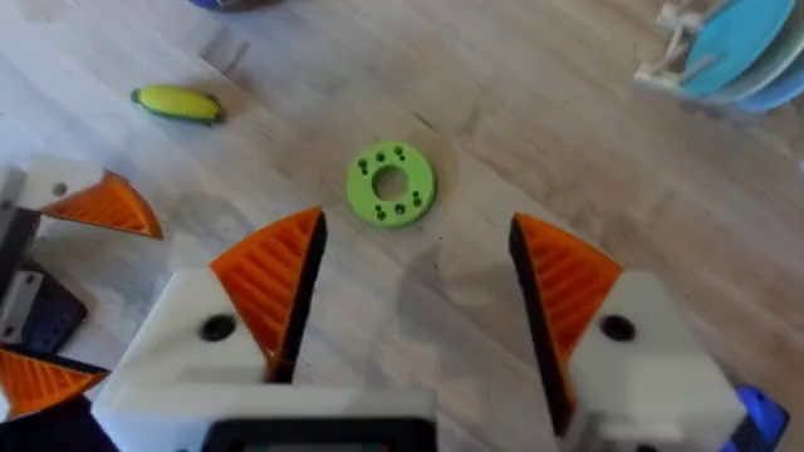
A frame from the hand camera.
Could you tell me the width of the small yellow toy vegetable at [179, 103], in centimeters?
Approx. 3.6 cm.

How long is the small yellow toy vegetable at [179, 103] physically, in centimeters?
Approx. 10.0 cm.

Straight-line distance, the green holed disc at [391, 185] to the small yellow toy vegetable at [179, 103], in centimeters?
Approx. 24.1 cm.

